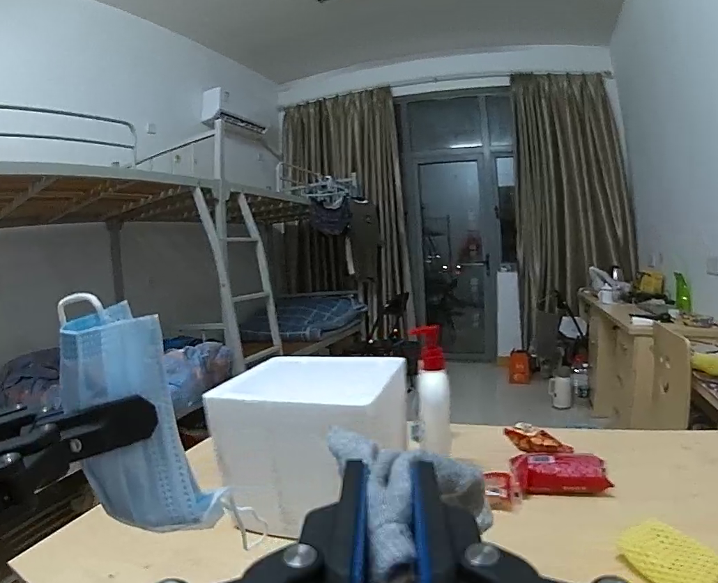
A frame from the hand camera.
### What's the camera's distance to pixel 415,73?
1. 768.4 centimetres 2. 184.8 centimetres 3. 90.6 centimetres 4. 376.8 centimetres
4

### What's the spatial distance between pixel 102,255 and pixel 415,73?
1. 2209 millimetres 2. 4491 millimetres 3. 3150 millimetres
3

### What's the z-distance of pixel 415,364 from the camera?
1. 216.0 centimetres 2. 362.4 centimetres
2

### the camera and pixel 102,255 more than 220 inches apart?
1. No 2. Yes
1

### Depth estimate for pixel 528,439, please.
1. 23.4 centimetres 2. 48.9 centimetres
2

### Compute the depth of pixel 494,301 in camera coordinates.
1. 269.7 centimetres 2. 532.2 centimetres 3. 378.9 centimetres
3

